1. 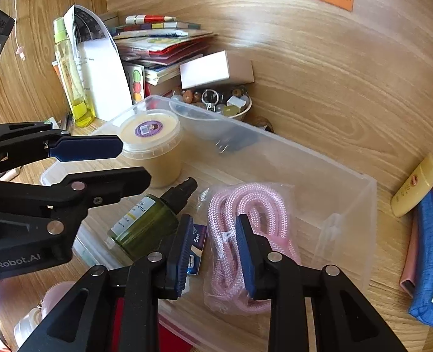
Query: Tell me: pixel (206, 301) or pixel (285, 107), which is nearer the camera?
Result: pixel (206, 301)
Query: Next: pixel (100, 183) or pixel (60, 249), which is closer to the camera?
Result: pixel (60, 249)
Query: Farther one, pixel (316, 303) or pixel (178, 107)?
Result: pixel (178, 107)
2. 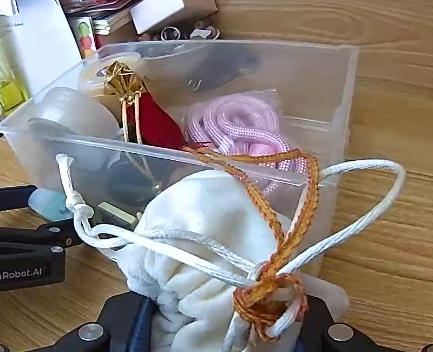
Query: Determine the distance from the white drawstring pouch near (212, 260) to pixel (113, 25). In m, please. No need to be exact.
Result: 0.33 m
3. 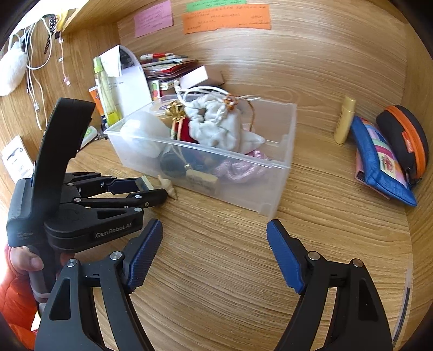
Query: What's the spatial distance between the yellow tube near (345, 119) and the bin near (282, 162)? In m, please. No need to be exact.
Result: 0.25 m
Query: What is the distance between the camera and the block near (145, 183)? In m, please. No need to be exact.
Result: 0.19 m
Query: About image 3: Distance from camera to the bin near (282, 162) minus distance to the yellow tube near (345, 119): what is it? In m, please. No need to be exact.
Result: -0.11 m
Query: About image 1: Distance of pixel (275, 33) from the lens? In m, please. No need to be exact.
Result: 0.19 m
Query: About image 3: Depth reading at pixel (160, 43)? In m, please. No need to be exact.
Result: 0.33 m
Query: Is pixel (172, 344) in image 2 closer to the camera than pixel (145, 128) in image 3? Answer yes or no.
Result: yes
